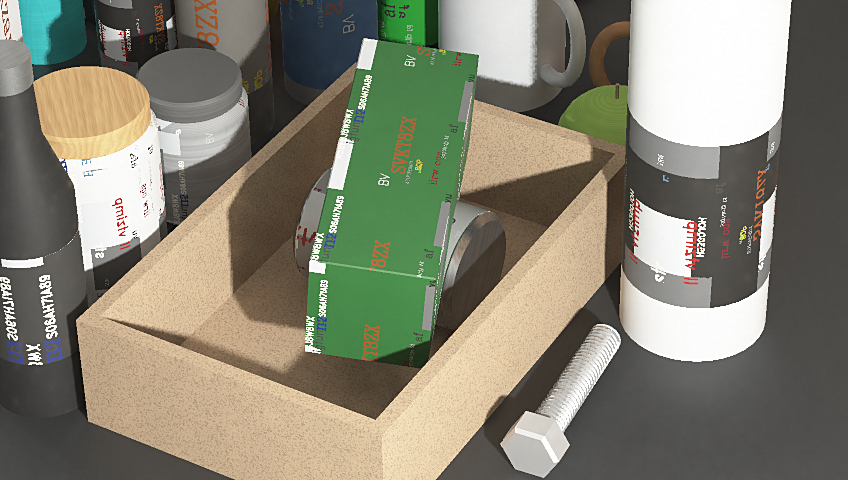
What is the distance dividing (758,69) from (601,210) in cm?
17.5

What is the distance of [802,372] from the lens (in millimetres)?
1554

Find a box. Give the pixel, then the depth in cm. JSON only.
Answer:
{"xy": [391, 204], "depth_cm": 148.2}

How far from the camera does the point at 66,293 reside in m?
1.489

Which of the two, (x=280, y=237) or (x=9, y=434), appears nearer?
(x=9, y=434)

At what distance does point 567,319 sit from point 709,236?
0.123 metres

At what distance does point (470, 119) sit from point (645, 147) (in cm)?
14.0

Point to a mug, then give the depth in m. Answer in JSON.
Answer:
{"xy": [515, 47], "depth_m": 1.742}

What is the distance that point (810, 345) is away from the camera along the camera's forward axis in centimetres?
157.4

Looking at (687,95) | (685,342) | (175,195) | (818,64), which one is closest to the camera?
(687,95)

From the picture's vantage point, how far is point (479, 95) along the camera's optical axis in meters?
1.768

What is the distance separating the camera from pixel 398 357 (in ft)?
4.898

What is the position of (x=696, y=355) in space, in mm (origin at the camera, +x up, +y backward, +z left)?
(-68, -1561, -161)

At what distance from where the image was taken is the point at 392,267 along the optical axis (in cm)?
144.8

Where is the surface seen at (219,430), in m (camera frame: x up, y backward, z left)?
(-0.106, -1.470, 0.114)

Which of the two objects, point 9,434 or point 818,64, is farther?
point 818,64

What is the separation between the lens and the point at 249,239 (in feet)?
5.297

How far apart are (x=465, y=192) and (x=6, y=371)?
0.333m

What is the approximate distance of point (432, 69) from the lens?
1.563 m
